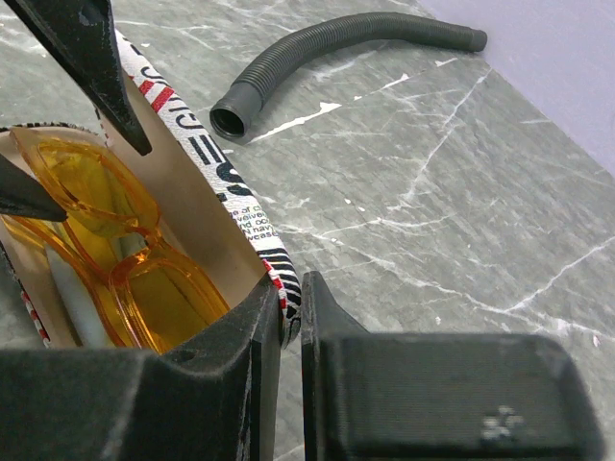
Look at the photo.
[request] Which one's further back, the surface at <261, 78> or the surface at <299, 69>?
[A] the surface at <261, 78>
[B] the surface at <299, 69>
[reply] B
[request] Which one's further back, the surface at <86, 40> or the surface at <505, 172>?
[A] the surface at <86, 40>
[B] the surface at <505, 172>
[reply] B
[request] Which one's further back, the surface at <539, 73> or the surface at <454, 321>?
[A] the surface at <454, 321>
[B] the surface at <539, 73>
[reply] B
[request] Tell me how far into the scene the surface at <609, 347> sits, measured from the camera.
[A] 0.30 m
[B] 0.17 m
[reply] A
[request] Length of the straight line joining the surface at <86, 40> and the surface at <299, 69>?
[A] 0.26 m
[B] 0.15 m
[reply] A
[request] Taking depth into account, what's the distance between the surface at <609, 347> and the surface at <539, 73>?
[A] 0.32 m
[B] 1.38 m
[C] 0.66 m
[reply] A
